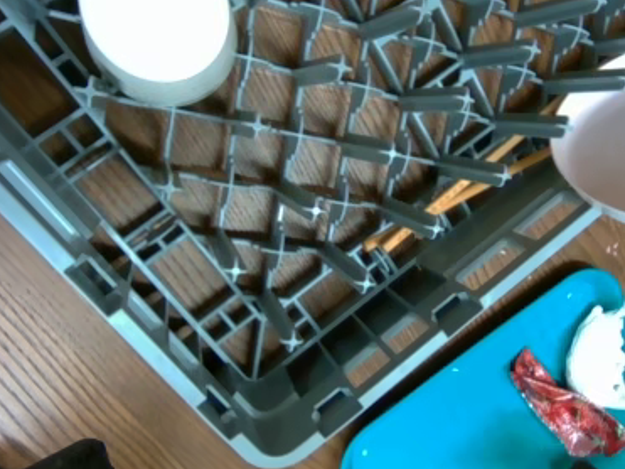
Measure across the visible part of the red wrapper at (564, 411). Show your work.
Real size ~ 4.1 cm
Opposite edges: (550, 429), (578, 395)
Apparent size = sqrt((578 - 550)**2 + (429 - 395)**2) = 44 px
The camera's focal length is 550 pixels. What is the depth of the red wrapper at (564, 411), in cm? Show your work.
Depth = focal length * real size / apparent size = 550 * 4.1 / 44 = 51.2 cm
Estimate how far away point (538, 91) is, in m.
0.413
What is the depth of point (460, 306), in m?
0.347
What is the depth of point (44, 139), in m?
0.312
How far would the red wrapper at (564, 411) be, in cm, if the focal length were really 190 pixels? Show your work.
Depth = focal length * real size / apparent size = 190 * 4.1 / 44 = 17.7 cm
